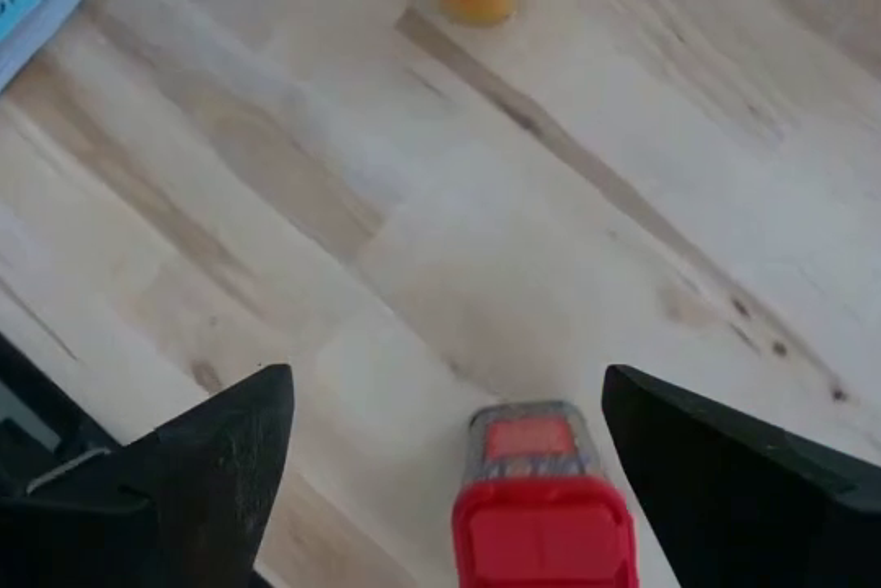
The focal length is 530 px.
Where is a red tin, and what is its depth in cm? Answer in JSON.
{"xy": [539, 515], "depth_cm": 14.0}
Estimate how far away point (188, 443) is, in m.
0.070
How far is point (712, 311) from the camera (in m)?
0.203
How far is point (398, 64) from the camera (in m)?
0.216
